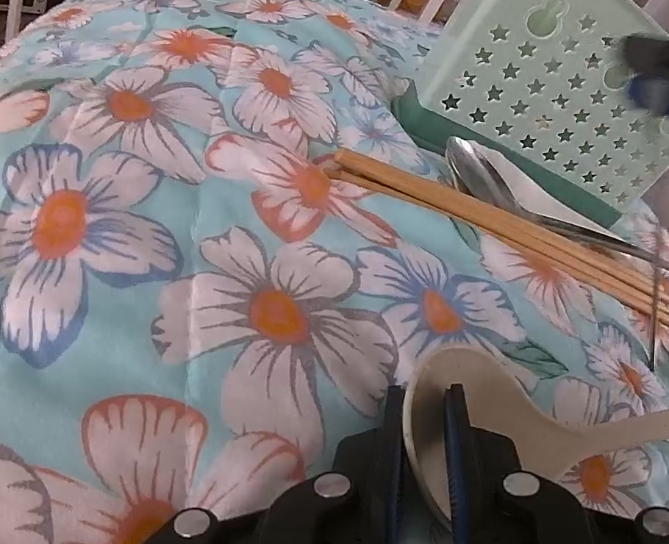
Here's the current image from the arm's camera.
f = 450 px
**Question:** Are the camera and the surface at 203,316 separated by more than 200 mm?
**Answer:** no

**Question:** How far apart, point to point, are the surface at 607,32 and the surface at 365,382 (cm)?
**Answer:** 22.3 cm

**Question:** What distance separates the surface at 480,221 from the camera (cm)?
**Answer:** 19.8 cm

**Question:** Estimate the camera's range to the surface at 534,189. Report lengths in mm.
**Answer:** 253 mm

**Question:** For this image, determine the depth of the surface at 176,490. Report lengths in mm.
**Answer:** 80 mm

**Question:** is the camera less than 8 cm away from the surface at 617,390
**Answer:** no

